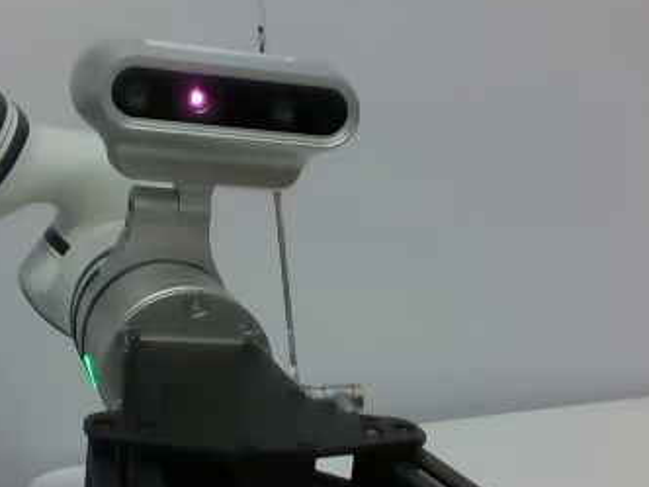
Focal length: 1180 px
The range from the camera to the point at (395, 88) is 32.4 inches.
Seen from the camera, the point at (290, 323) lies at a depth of 32.6 inches.
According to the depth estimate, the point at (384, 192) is 32.6 inches from the camera.
